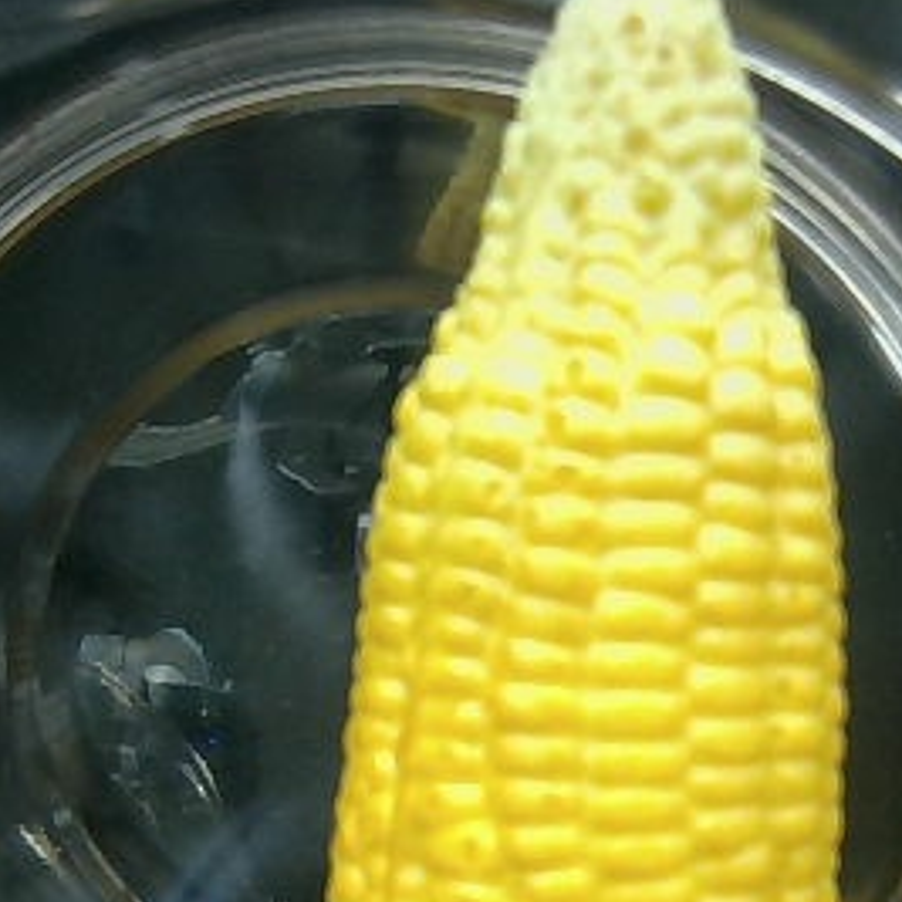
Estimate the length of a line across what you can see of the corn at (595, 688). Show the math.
Real size ≈ 4.2 cm
Endpoints: (356, 671), (841, 706)
Size in pixels = sqrt((841 - 356)^2 + (706 - 671)^2) = 486 px
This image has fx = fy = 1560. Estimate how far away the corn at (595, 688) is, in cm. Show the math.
Depth = focal length * real size / size in pixels = 1560 * 4.2 / 486 = 13.5 cm
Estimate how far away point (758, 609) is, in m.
0.127
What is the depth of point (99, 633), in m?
0.268
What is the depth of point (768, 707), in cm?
12.9
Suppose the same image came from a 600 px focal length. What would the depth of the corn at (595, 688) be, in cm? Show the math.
Depth = focal length * real size / size in pixels = 600 * 4.2 / 486 = 5.2 cm
